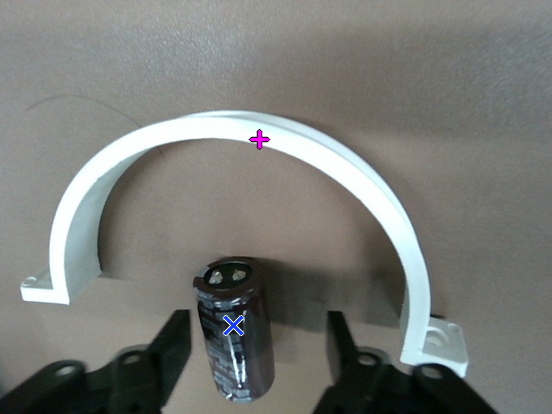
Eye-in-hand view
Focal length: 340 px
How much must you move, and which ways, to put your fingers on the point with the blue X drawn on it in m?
Left by 0.008 metres, up by 0.018 metres, back by 0.027 metres
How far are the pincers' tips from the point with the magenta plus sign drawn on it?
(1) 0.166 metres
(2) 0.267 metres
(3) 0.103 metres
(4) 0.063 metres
3
